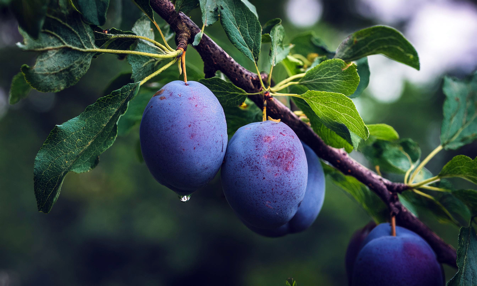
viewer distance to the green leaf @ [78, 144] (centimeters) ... 14.5
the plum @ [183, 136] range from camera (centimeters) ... 14.0
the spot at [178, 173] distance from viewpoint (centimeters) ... 14.3
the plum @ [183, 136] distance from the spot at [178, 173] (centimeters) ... 1.7
